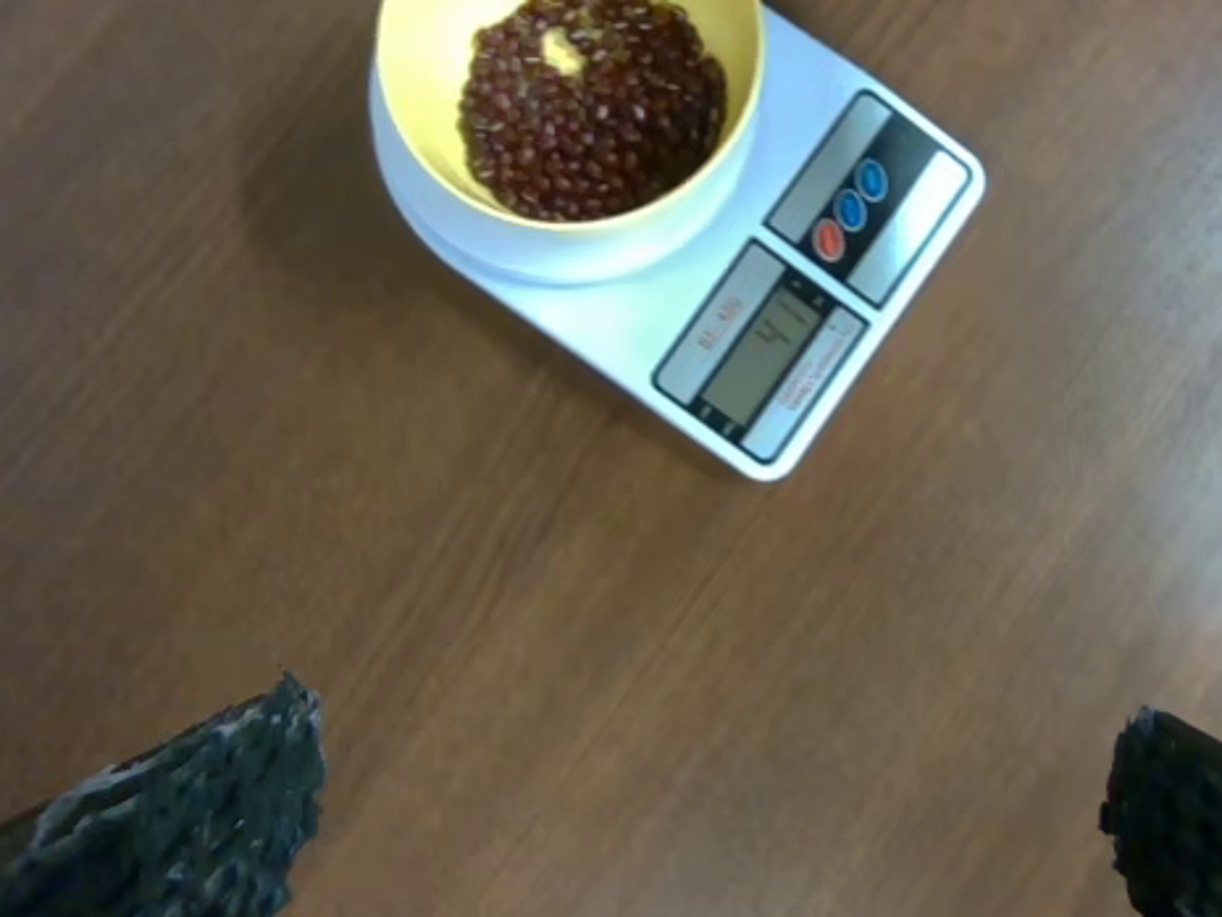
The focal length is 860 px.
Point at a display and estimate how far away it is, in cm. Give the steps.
Position in the image: (771, 342)
Opposite edges: (722, 413), (801, 301)
Size in the image = √((801 - 722)² + (413 - 301)²) = 137 px
True size ≈ 5.1 cm
Depth = focal length · true size / size in the image = 860 · 5.1 / 137 = 32.0 cm
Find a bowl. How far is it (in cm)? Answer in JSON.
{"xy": [445, 11], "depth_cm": 28.5}
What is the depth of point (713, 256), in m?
0.318
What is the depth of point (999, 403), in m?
0.337
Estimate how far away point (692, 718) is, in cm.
32.4
